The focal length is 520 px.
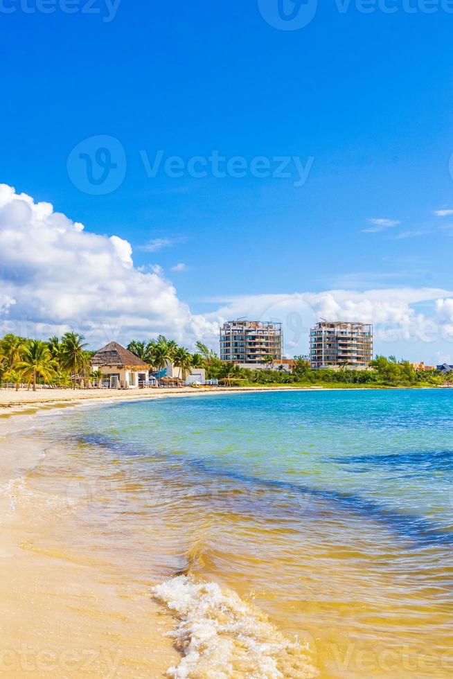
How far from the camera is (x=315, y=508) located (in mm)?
9719

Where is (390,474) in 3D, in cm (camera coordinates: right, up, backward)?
(437, -359, -1382)

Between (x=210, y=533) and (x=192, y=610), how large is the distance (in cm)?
293

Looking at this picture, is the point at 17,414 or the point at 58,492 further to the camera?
the point at 17,414

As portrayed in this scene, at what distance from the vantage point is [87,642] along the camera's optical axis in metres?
4.08

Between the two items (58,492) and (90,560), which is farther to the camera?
(58,492)

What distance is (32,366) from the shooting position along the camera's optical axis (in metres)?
62.4

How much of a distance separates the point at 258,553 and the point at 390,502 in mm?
4420

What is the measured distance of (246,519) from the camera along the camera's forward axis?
8773 millimetres

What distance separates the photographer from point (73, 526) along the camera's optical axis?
8.10 m

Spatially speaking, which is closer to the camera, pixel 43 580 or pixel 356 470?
pixel 43 580

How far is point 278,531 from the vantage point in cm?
800

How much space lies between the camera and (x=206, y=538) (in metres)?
7.55

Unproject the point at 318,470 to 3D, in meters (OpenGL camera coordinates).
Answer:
(2.56, -3.63, -14.36)

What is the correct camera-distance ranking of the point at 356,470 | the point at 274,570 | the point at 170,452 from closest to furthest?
the point at 274,570 → the point at 356,470 → the point at 170,452

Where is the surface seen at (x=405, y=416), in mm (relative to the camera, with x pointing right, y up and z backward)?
(14102, -6083, -40844)

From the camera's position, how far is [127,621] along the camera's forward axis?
462cm

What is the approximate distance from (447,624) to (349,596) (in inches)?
38.1

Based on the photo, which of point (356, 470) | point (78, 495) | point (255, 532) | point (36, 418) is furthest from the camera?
point (36, 418)

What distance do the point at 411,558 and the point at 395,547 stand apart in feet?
1.61

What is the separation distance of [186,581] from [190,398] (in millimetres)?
71961

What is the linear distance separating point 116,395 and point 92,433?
4552 centimetres

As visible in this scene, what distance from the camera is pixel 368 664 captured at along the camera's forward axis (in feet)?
13.4
